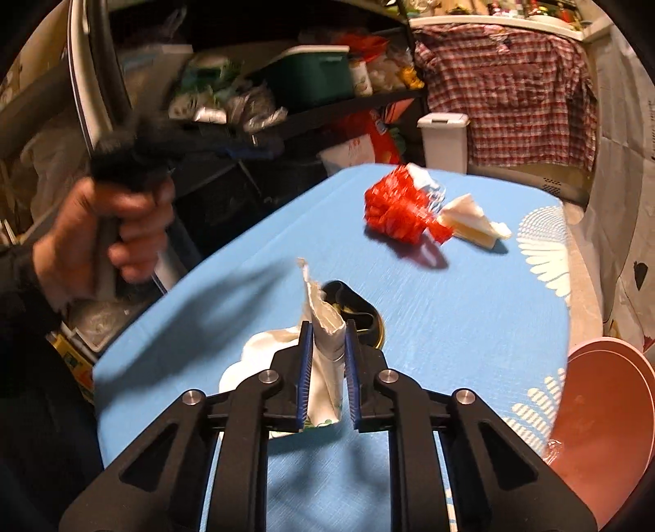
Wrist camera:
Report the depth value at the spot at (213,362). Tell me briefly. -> Looks like 221 mm.
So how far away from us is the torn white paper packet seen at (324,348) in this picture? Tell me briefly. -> 116 mm or so.
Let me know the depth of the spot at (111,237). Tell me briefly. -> Looks like 139 mm.
